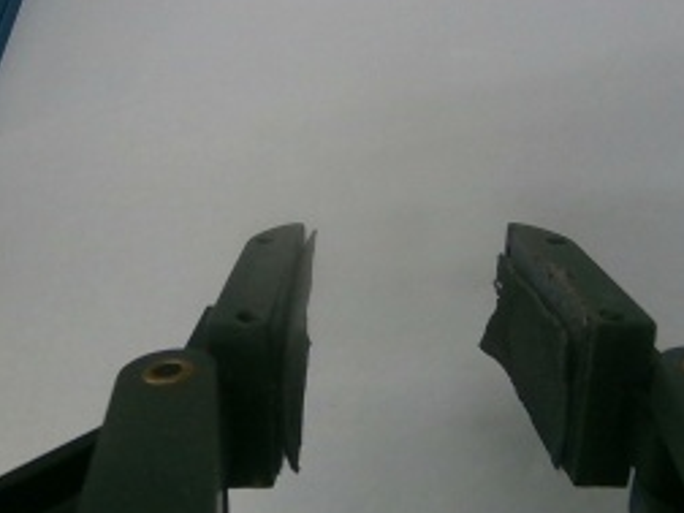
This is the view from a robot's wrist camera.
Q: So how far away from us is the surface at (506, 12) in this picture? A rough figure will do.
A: 178 mm
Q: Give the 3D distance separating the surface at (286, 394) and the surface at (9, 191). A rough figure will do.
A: 226 mm
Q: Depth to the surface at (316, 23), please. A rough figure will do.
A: 213 mm
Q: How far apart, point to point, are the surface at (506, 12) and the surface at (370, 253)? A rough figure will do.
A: 87 mm
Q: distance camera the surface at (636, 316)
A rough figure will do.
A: 71 mm
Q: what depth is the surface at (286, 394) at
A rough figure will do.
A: 79 mm
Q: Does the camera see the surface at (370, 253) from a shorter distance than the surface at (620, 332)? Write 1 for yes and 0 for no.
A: 0
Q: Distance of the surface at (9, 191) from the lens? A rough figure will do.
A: 254 mm
